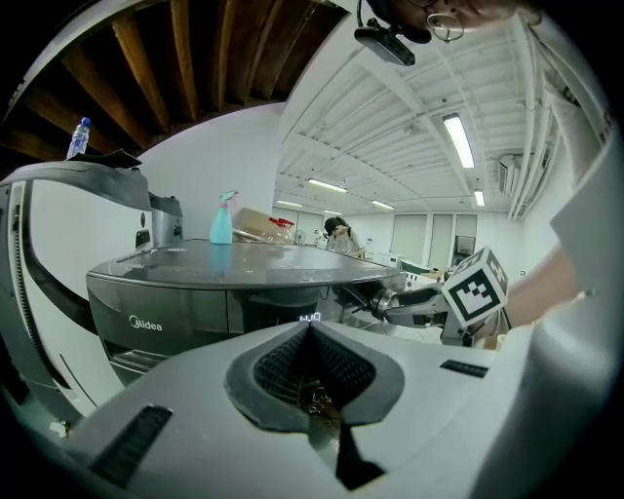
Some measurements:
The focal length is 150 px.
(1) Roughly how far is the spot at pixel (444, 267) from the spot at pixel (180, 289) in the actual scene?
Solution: My estimate is 5.91 m.
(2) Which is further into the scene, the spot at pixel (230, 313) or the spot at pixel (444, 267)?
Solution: I'd go with the spot at pixel (444, 267).
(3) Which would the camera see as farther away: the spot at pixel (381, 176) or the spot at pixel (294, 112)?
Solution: the spot at pixel (381, 176)
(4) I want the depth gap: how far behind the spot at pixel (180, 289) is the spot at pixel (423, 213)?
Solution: 4.23 m.
